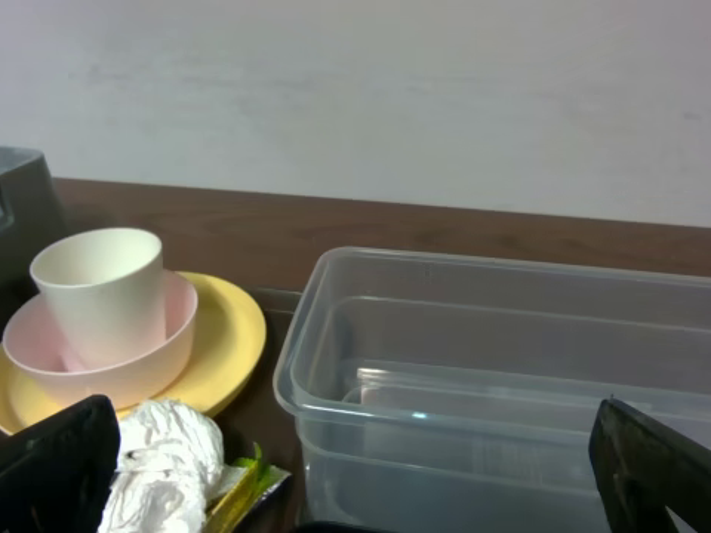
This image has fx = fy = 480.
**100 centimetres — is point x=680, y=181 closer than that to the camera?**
Yep

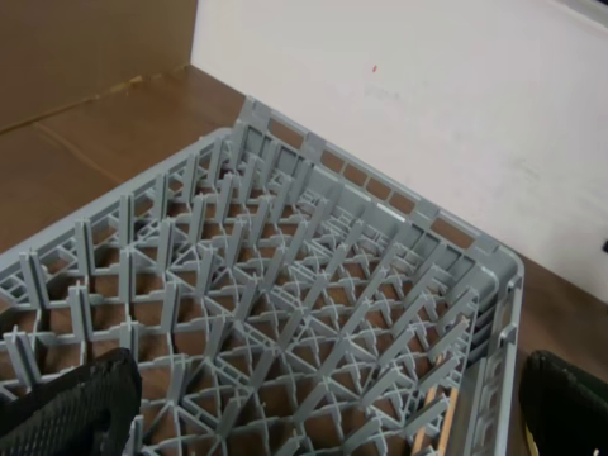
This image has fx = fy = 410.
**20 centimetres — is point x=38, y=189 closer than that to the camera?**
Nope

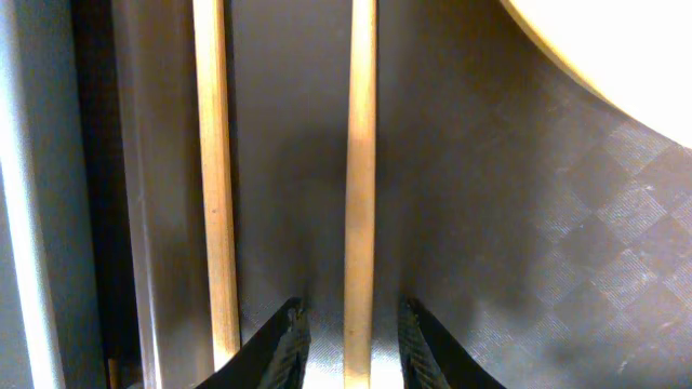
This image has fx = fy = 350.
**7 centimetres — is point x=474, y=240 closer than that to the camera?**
Nope

